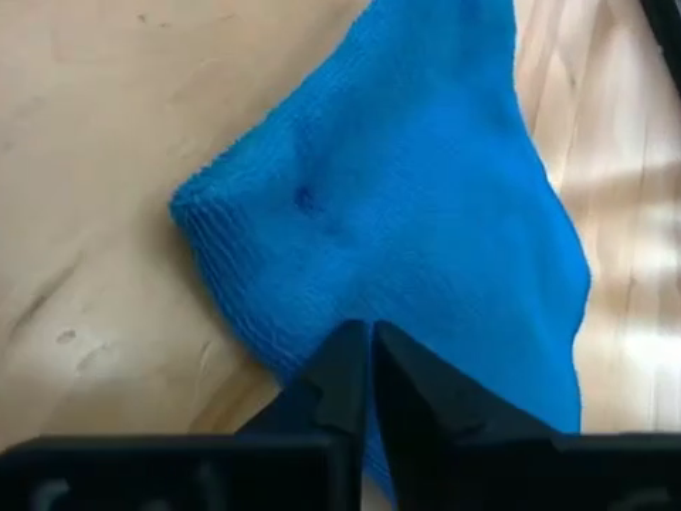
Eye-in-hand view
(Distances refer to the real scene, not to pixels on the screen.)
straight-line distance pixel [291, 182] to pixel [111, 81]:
38 mm
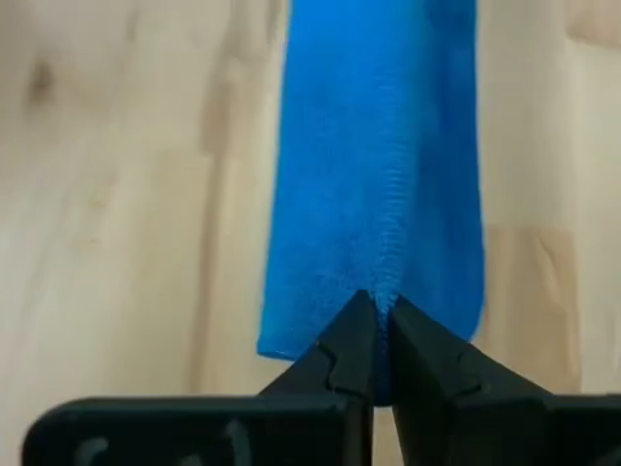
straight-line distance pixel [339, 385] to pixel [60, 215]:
133 mm
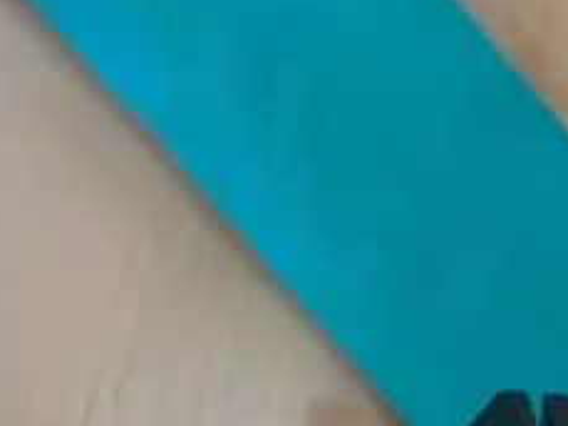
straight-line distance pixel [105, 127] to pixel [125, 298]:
36 mm
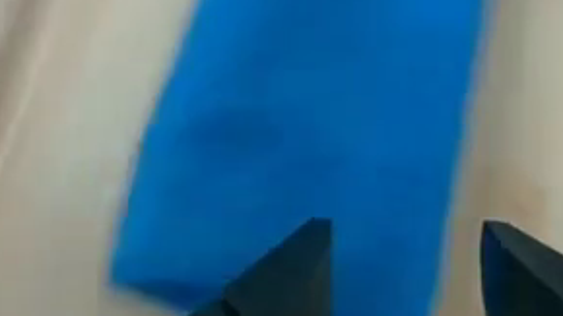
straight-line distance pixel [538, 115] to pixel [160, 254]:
114 mm
